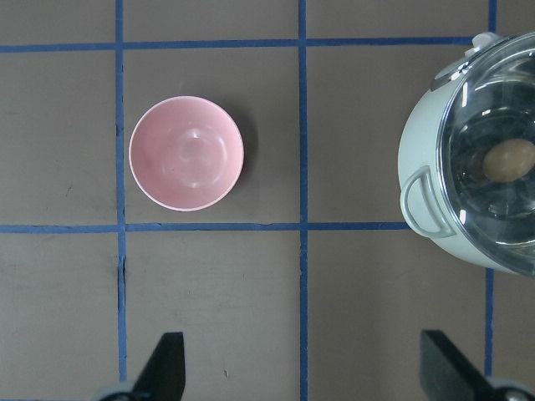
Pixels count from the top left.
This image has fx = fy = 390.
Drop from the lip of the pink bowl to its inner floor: 0.048 m
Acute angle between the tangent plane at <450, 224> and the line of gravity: 18°
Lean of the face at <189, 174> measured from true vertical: 88°
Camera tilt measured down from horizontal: 88°
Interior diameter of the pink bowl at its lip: 0.126 m
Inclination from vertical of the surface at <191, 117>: 33°
